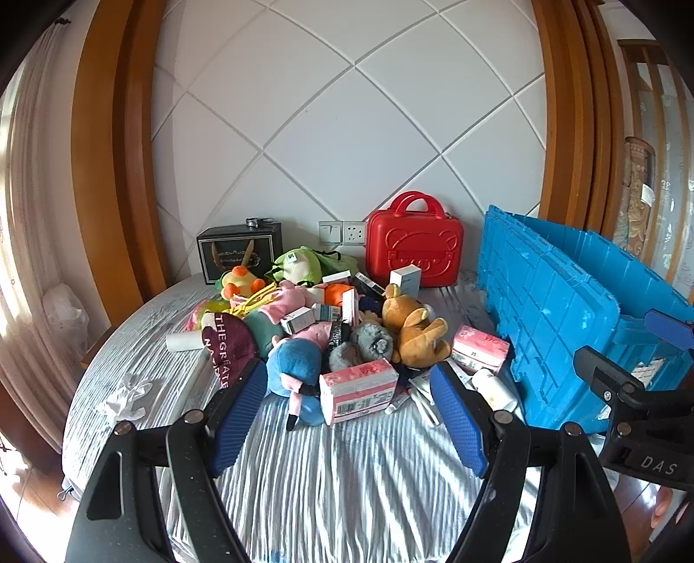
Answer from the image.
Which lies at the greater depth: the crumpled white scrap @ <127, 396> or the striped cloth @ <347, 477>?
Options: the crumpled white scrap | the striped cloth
the crumpled white scrap
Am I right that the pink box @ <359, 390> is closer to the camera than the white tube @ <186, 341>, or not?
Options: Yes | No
Yes
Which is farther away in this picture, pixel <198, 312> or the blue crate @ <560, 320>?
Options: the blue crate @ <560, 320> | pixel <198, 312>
pixel <198, 312>
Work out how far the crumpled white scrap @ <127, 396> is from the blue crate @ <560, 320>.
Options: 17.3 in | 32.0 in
32.0 in
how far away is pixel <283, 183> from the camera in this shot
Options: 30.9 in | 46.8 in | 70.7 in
30.9 in
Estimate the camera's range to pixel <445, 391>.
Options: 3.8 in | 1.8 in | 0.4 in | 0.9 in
3.8 in
